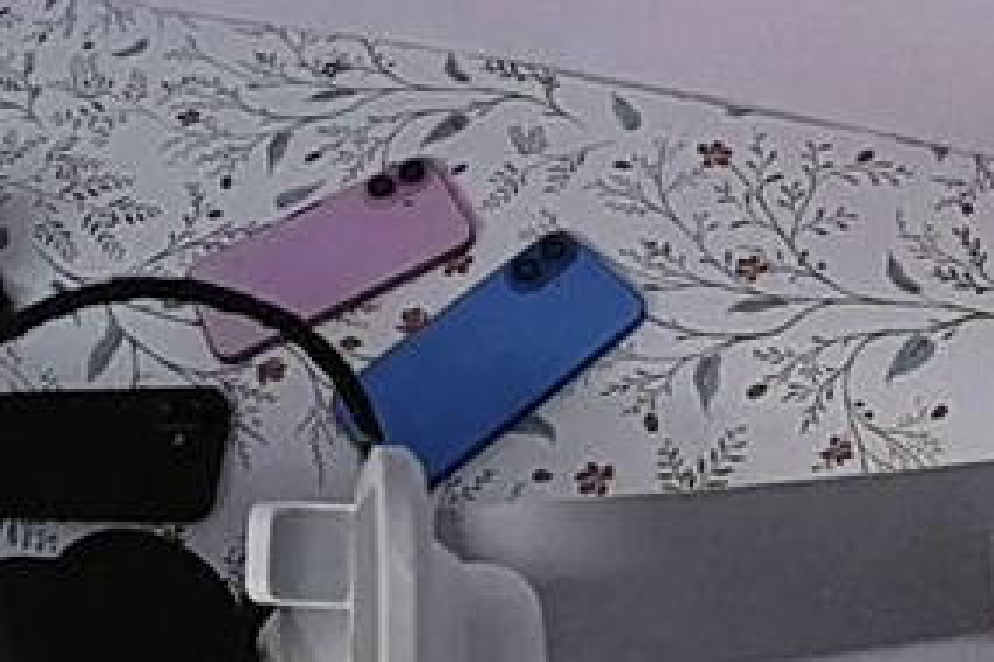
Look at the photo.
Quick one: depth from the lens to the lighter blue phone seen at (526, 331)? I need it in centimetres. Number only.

56.0

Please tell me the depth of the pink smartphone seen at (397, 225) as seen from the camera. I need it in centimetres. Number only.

61.8

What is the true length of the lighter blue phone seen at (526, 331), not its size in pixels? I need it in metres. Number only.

0.135

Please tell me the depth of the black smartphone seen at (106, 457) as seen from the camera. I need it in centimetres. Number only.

57.0

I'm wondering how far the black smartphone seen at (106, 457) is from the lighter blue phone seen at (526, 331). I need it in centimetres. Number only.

21.4

